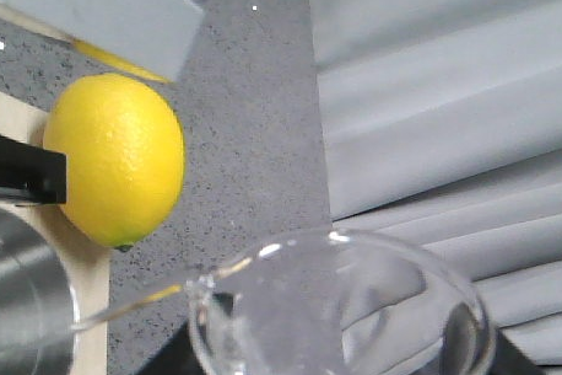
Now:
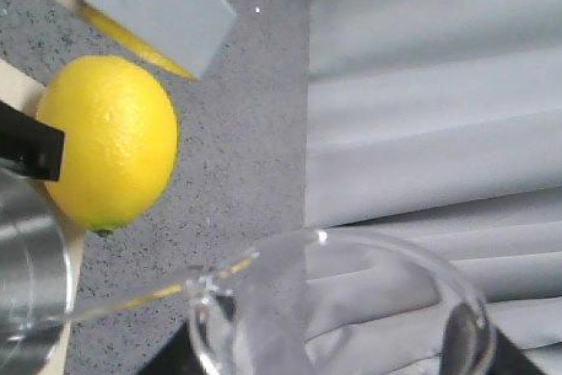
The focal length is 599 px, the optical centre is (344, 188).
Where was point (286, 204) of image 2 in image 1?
[309, 197]
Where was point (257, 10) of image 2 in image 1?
[254, 8]
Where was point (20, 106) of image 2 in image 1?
[26, 135]
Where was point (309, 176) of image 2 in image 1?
[329, 166]
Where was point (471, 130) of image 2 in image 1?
[485, 97]
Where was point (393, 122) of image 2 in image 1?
[405, 100]
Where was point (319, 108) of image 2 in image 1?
[330, 97]
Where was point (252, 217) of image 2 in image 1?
[276, 213]
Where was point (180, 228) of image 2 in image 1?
[205, 233]
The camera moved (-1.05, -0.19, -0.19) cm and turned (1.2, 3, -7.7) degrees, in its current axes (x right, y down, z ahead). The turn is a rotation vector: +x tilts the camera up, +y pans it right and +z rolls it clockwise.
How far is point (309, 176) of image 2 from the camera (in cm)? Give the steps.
In image 1: (329, 166)
Lens distortion: small
Corrected for the turn = (329, 166) rotated by (-1.2, -3, 7.7) degrees = (300, 175)
Parallax in x = 300 - 309 = -9 px, too small to triangulate
Estimated depth: about 68.5 cm
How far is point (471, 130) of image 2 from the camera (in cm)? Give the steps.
In image 1: (485, 97)
Lens distortion: small
Corrected for the turn = (485, 97) rotated by (-1.2, -3, 7.7) degrees = (462, 128)
Parallax in x = 462 - 471 = -9 px, too small to triangulate
Estimated depth: about 63.6 cm
